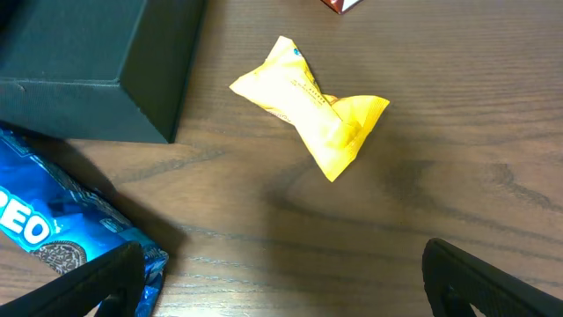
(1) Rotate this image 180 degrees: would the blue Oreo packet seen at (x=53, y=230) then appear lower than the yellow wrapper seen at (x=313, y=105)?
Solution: No
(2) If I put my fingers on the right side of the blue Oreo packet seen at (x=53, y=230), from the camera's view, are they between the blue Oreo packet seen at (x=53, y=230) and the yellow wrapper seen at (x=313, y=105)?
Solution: Yes
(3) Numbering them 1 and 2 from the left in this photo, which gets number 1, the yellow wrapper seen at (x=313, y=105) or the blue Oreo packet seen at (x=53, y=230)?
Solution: The blue Oreo packet
